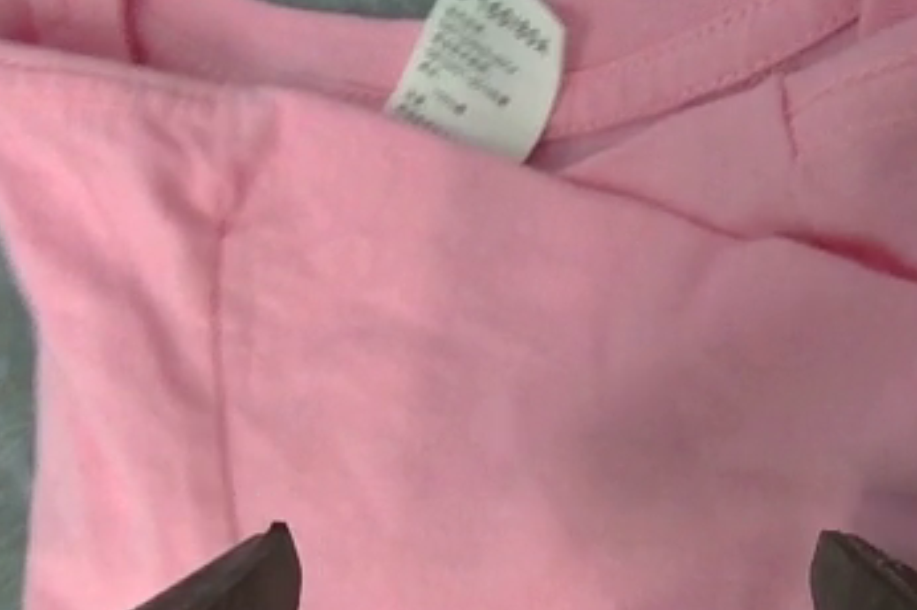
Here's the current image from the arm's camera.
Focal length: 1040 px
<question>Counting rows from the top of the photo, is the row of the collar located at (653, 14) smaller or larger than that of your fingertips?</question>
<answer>smaller</answer>
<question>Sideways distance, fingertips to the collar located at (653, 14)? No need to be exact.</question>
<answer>16 millimeters to the right</answer>
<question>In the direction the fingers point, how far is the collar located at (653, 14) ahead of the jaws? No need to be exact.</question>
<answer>~75 millimeters</answer>
